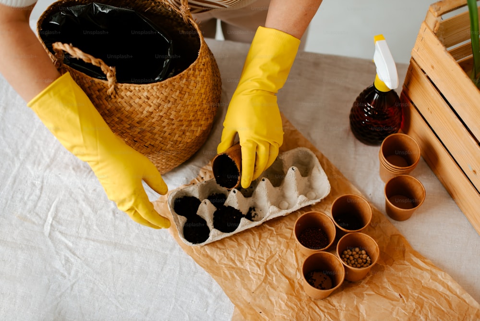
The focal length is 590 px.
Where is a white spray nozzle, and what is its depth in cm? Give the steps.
Position in the image: (385, 63)
Endpoints: (377, 35), (392, 89)
Size in the image = sqrt((392 - 377)^2 + (89 - 35)^2) = 56 px
Physical size: about 8.4 cm
Distance from the camera = focal length * physical size / size in the image = 590 * 8.4 / 56 = 88.5 cm
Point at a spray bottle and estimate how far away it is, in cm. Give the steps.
Position in the image: (378, 101)
Endpoints: (371, 144), (382, 35)
Size in the image = sqrt((382 - 371)^2 + (144 - 35)^2) = 110 px
Physical size: about 18.0 cm
Distance from the camera = focal length * physical size / size in the image = 590 * 18.0 / 110 = 96.5 cm
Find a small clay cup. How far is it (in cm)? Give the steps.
Position in the image: (362, 245)
Endpoints: (356, 281), (358, 233)
Size in the image = sqrt((358 - 356)^2 + (281 - 233)^2) = 48 px
Physical size: about 7.4 cm
Distance from the camera = focal length * physical size / size in the image = 590 * 7.4 / 48 = 91.0 cm
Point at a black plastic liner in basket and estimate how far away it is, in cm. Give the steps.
Position in the image: (116, 43)
Endpoints: (43, 21), (193, 61)
Size in the image = sqrt((193 - 43)^2 + (61 - 21)^2) = 155 px
Physical size: about 25.2 cm
Distance from the camera = focal length * physical size / size in the image = 590 * 25.2 / 155 = 95.9 cm
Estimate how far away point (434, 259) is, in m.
0.93
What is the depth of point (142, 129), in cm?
88.6
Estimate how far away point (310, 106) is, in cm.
109.1
